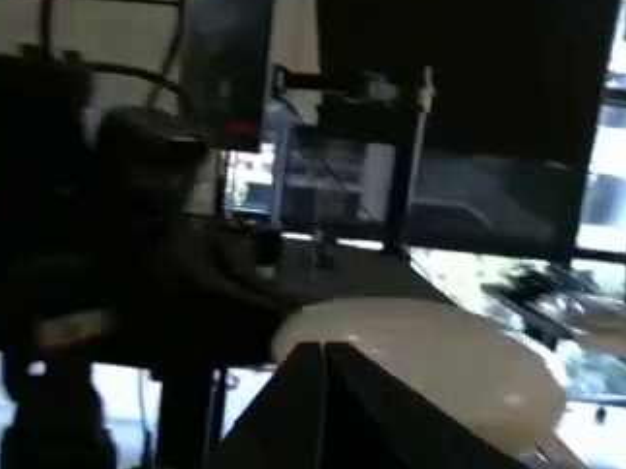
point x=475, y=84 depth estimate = 3228 mm
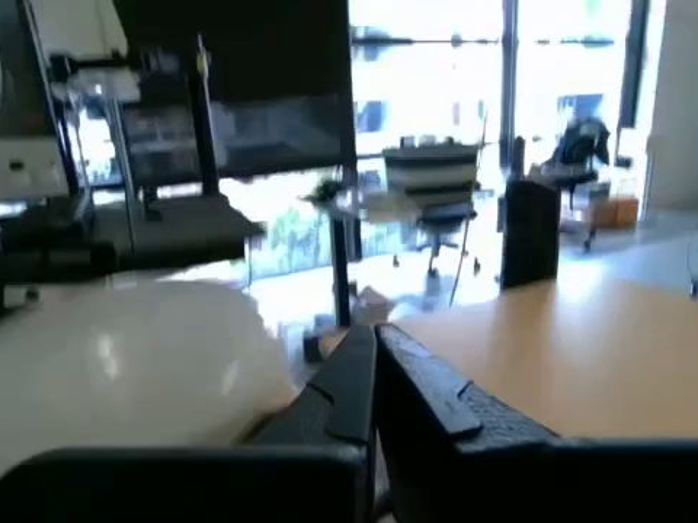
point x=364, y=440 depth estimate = 59 mm
